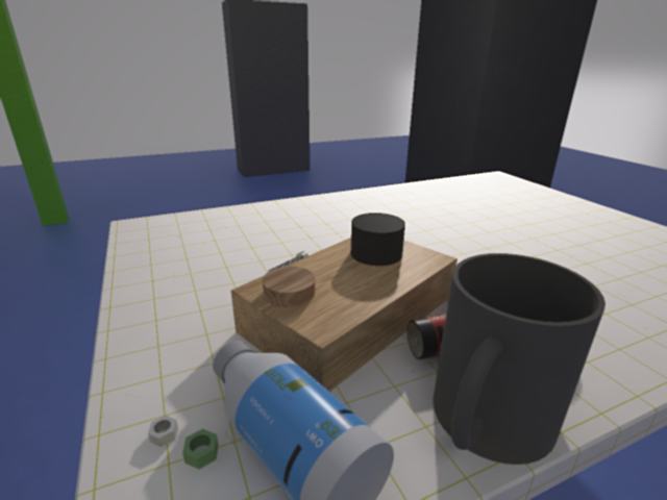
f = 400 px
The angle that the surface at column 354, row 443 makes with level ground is 5 degrees.
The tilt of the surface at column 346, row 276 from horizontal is 0 degrees.
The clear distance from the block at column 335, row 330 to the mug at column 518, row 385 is 56 mm.
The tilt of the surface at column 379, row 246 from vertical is 0 degrees.
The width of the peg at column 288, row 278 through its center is 44 mm.
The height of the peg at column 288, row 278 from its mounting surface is 14 mm.
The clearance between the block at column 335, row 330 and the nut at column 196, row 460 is 77 mm.
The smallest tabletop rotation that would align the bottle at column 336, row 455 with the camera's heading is 42 degrees.
